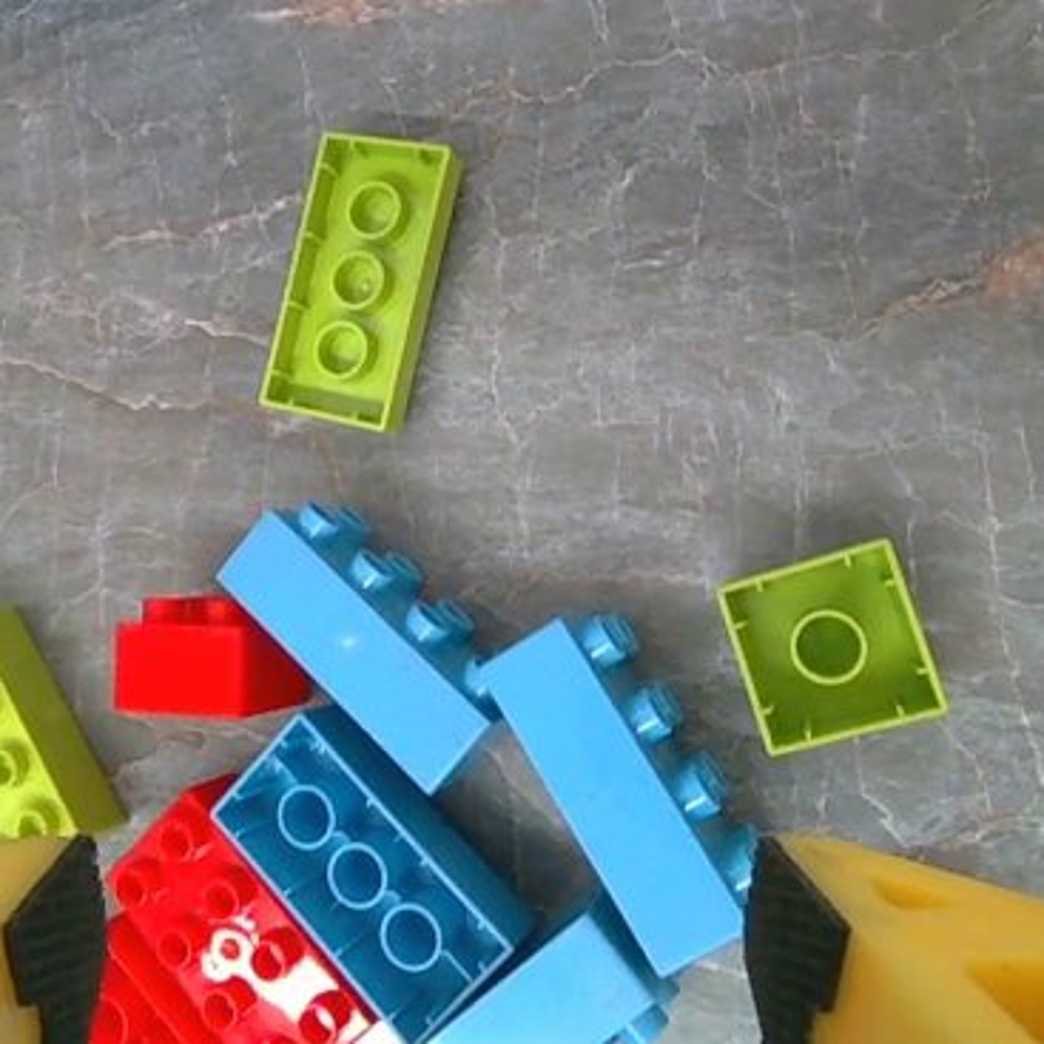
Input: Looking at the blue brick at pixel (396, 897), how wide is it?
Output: 1.4 inches
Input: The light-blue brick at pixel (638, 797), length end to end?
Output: 2.5 inches
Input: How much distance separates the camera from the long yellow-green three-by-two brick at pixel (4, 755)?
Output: 10.2 inches
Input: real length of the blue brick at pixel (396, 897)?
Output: 2.5 inches
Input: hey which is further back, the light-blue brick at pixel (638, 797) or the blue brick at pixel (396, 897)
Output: the blue brick
